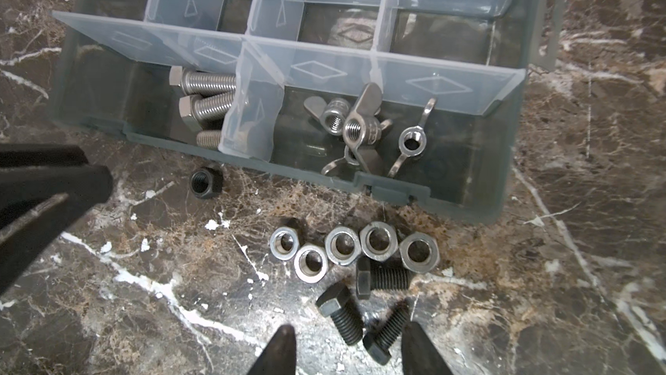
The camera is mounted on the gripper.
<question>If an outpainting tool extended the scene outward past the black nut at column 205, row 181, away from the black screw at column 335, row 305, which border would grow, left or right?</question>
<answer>left</answer>
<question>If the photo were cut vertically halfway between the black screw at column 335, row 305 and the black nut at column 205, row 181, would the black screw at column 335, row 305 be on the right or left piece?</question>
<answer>right</answer>
